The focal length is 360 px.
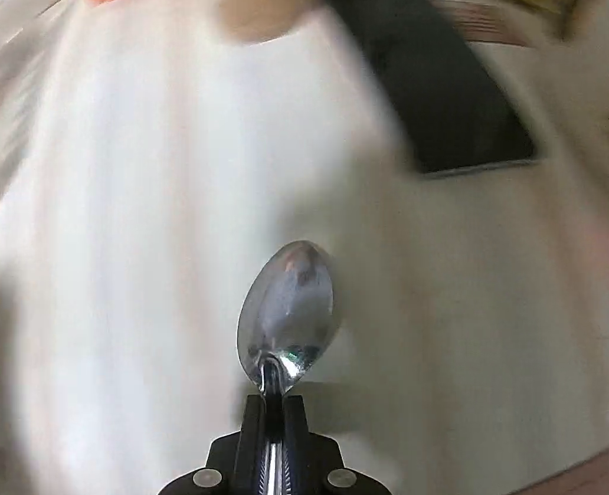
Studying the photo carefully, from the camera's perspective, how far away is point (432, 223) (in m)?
0.146

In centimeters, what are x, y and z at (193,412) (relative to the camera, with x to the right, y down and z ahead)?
(-4.3, 6.3, 12.6)

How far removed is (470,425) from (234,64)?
211 mm

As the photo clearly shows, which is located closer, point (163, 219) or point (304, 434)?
point (304, 434)

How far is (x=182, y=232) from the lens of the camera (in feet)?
0.500

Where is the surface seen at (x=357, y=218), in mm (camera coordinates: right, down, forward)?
(22, -12, 149)

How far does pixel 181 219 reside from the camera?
155mm

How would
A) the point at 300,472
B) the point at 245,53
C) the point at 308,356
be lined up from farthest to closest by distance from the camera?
the point at 245,53, the point at 308,356, the point at 300,472

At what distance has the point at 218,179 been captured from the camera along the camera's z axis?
0.160 metres

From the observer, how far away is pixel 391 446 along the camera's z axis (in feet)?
0.385

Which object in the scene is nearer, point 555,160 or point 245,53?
point 555,160

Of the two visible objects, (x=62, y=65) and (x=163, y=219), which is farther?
(x=62, y=65)

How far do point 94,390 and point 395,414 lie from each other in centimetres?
12.6

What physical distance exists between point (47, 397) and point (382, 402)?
0.152 meters

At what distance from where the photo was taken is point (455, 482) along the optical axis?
11.0 cm

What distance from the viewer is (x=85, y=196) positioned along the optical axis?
0.165 meters

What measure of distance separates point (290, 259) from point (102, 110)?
15.5cm

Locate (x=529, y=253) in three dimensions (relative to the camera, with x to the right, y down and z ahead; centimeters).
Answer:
(9.8, -0.2, 13.9)

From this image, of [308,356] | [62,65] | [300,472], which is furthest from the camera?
[62,65]

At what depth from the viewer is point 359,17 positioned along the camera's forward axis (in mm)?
184

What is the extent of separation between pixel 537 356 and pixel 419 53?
158mm

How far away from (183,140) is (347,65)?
0.308 ft

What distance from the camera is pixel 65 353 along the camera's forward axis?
13.7cm
